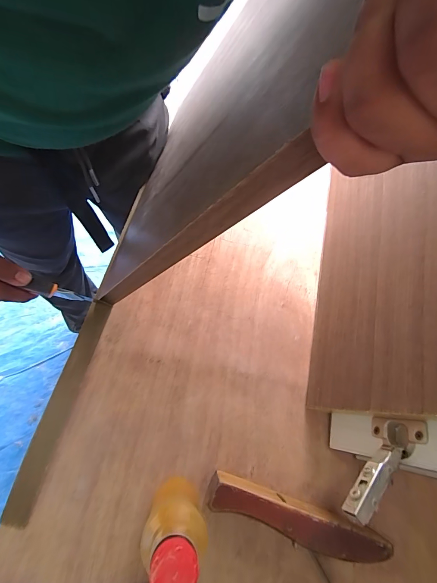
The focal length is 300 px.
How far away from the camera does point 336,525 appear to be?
1.013ft

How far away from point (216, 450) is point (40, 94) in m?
0.398

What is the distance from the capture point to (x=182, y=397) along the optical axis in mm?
387

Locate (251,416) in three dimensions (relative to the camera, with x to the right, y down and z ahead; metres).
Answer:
(0.043, 0.162, 0.385)

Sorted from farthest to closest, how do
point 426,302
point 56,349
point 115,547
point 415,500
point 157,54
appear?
point 56,349 > point 415,500 > point 115,547 > point 426,302 > point 157,54

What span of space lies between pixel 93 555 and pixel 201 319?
28.7cm

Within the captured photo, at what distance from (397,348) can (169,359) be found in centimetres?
27.1

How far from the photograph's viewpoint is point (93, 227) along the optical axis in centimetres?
52.7

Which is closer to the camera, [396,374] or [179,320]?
[396,374]

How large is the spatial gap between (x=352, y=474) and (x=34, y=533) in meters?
0.368

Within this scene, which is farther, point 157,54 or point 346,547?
point 346,547

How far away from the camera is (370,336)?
336 mm

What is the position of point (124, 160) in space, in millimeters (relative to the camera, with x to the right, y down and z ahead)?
(-145, -202, 458)

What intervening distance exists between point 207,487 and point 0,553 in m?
0.221

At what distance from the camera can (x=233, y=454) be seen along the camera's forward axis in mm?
366

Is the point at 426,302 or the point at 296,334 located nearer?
the point at 426,302

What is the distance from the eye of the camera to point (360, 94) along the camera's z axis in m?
0.097

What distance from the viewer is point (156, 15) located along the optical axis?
0.205 metres

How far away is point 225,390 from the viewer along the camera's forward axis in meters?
0.396

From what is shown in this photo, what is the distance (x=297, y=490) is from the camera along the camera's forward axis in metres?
0.361

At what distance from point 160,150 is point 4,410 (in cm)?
90.1

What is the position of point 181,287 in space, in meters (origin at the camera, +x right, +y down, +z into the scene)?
(-0.056, -0.006, 0.449)

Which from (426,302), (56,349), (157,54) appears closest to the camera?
(157,54)
